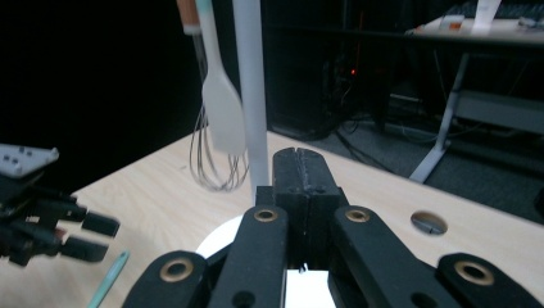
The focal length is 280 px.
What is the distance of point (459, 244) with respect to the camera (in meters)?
0.380

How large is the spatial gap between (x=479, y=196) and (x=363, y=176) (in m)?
1.144

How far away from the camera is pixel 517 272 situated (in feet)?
1.118

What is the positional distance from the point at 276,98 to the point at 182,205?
138.2 centimetres

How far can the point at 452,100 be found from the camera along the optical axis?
141.6 cm

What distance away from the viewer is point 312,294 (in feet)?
1.063

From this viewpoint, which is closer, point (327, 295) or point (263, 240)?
point (263, 240)

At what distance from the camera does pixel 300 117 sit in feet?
5.833

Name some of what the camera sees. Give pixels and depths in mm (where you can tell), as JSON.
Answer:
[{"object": "pole", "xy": [250, 90], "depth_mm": 221}, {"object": "spatula", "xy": [221, 108]}, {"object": "whisk", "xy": [214, 167]}]

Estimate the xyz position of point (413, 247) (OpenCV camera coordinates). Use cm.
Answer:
(19.6, 12.9, 38.1)

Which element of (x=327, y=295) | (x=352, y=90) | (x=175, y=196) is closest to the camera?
(x=327, y=295)

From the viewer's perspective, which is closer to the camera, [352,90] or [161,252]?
[161,252]

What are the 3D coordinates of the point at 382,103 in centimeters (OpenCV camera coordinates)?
(68.9, -31.1, 172.0)

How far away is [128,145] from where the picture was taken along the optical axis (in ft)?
4.461

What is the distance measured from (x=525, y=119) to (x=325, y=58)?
107.2cm

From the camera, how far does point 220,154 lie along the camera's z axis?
0.617 m

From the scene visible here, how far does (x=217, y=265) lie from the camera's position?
6.3 cm

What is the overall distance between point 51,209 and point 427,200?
526 millimetres
